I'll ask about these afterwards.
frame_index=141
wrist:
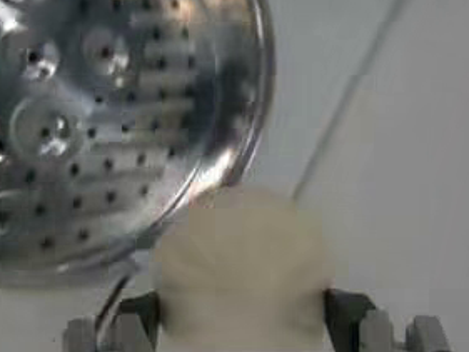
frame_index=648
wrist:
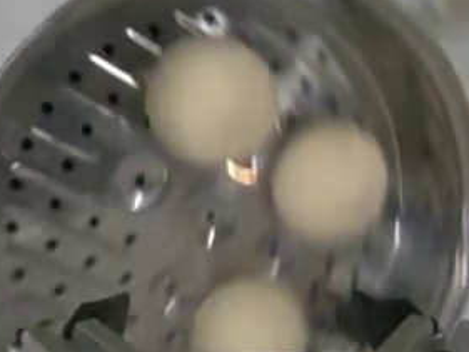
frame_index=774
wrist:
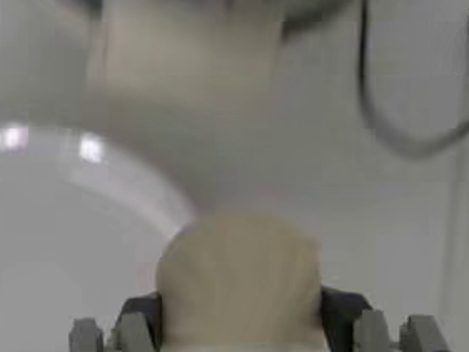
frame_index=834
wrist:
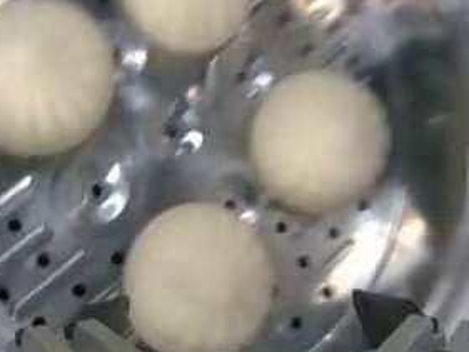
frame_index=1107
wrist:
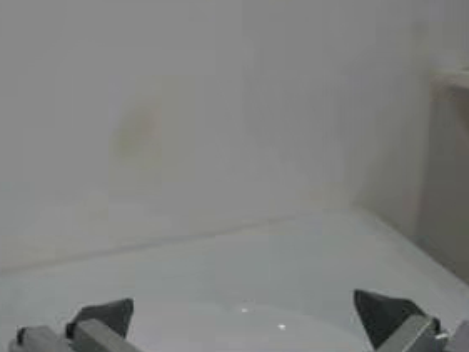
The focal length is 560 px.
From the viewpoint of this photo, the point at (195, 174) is 26.1 in away.
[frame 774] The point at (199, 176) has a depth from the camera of 18.1 in.
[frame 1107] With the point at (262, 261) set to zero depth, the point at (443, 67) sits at 4.2 in.
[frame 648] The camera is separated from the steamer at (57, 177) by 12.3 in.
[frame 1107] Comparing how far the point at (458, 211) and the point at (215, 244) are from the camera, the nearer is the point at (215, 244).
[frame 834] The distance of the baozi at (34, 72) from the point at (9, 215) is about 3.0 in.
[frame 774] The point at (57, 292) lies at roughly 16.7 in from the camera.
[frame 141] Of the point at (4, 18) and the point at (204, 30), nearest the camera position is the point at (4, 18).
